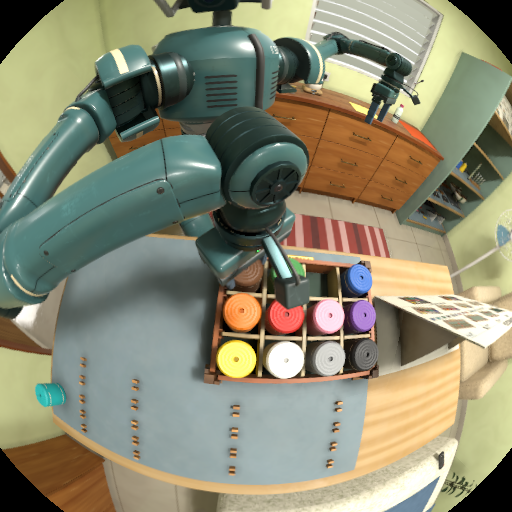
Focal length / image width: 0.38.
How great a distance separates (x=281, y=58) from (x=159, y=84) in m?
0.272

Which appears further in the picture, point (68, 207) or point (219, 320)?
point (219, 320)

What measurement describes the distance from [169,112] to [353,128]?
1194 millimetres

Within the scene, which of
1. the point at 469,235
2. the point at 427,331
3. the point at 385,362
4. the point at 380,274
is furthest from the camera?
the point at 469,235

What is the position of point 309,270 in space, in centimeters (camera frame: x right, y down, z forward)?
(10.8, 2.9, 38.0)

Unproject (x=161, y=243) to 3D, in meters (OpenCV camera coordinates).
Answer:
(-0.217, -0.029, 0.407)

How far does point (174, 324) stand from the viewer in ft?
1.094

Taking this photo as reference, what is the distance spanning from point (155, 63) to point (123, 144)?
1427 mm

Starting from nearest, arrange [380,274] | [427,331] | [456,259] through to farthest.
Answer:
[427,331]
[380,274]
[456,259]

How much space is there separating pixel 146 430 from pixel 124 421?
0.175 feet

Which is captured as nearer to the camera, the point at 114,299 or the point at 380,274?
the point at 114,299

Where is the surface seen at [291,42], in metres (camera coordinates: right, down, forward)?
(0.085, -0.513, 0.250)

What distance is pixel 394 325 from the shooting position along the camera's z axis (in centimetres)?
36.5

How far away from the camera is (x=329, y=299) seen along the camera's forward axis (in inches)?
11.57

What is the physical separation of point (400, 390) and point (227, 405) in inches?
16.07

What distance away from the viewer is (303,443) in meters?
0.241

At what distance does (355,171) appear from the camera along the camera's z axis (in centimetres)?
127.7

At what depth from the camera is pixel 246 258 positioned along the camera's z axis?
20.0cm

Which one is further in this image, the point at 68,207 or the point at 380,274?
the point at 380,274

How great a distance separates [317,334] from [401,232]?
1.896 m

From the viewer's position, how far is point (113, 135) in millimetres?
1005

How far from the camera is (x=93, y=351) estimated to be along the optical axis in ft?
0.914

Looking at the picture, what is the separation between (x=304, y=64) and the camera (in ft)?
0.932
